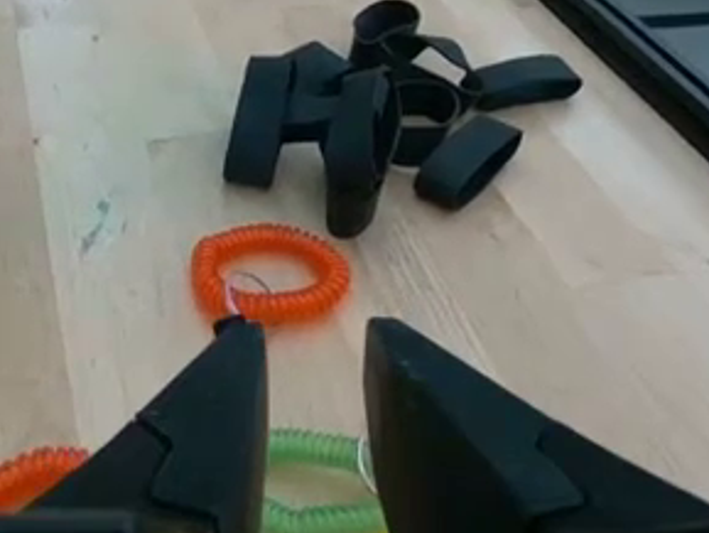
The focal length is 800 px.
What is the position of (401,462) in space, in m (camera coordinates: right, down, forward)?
(0.005, 0.021, 0.090)

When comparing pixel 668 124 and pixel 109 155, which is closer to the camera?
pixel 109 155

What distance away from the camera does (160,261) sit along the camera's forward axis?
0.924ft

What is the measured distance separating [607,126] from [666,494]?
1.157 feet

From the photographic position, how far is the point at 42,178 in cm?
29.9

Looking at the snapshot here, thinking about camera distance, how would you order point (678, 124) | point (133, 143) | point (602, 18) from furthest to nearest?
1. point (602, 18)
2. point (678, 124)
3. point (133, 143)

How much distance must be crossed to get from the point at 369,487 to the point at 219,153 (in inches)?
6.18

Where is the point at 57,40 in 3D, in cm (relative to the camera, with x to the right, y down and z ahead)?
(-14.6, -11.1, 36.6)

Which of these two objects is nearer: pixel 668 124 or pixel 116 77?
pixel 116 77

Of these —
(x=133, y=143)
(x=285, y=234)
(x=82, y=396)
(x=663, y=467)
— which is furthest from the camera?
(x=133, y=143)

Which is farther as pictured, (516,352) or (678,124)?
(678,124)

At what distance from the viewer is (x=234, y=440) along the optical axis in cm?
7.0

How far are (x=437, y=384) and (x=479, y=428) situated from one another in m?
0.011

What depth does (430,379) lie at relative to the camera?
8.7 centimetres

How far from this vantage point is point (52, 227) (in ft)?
0.928

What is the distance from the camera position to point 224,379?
0.083 meters

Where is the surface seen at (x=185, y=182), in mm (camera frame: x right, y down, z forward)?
(-69, -34, 313)

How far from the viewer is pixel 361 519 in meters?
0.224

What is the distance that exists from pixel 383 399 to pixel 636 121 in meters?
0.345

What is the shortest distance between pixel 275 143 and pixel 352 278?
2.46 inches

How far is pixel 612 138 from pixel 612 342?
0.129 metres

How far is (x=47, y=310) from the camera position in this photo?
10.11 inches

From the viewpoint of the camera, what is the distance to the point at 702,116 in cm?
39.1
